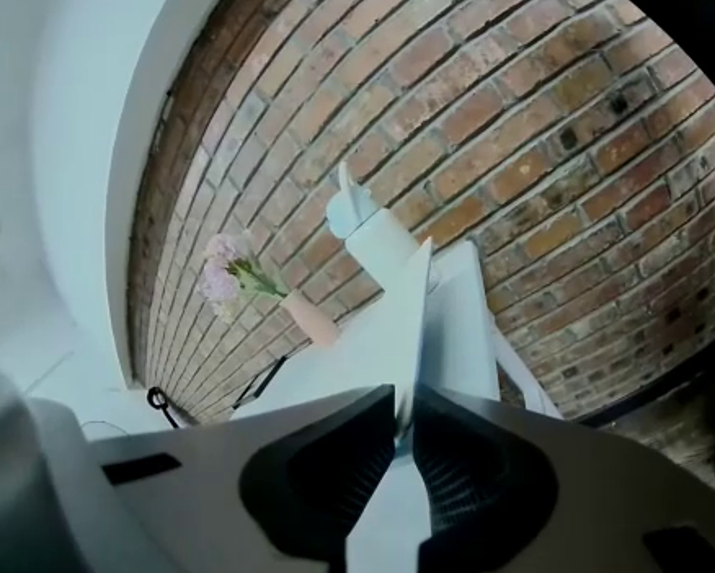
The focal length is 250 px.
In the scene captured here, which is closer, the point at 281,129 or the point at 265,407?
the point at 281,129

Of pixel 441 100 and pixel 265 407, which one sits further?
pixel 265 407

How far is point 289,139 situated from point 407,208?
25.2cm

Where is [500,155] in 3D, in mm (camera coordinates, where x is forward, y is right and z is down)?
(301, 209, -198)

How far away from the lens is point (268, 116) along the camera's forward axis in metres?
0.404

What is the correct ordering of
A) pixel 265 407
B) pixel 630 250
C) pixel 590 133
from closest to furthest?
pixel 590 133
pixel 630 250
pixel 265 407

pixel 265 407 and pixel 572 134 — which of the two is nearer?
pixel 572 134

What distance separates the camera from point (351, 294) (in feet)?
1.748

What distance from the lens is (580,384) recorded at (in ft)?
1.445

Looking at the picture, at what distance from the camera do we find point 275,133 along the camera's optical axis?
16.38 inches

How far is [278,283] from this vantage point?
1.551 ft

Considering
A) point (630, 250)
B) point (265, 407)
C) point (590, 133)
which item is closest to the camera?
point (590, 133)

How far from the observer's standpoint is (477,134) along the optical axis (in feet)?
0.982

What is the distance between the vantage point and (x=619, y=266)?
0.957ft

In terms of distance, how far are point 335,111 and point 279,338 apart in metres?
0.586

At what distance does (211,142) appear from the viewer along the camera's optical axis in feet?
1.565

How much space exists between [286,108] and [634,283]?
2.403ft

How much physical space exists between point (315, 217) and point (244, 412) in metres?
0.551

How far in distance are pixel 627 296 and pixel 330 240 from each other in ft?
1.992

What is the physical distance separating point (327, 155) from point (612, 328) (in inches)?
26.37

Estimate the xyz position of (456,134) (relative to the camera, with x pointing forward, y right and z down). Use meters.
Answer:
(0.311, 0.141, -0.229)

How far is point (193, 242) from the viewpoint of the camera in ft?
2.153

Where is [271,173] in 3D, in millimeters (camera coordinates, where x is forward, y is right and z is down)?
(460, -175, -218)
